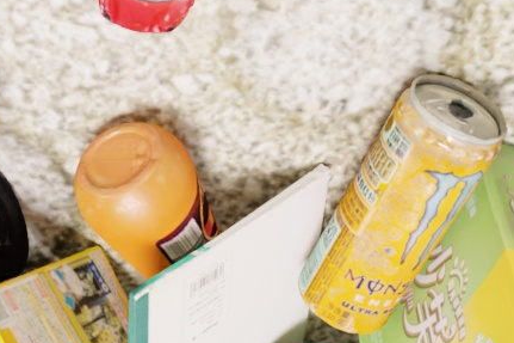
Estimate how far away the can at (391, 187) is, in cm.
60.0
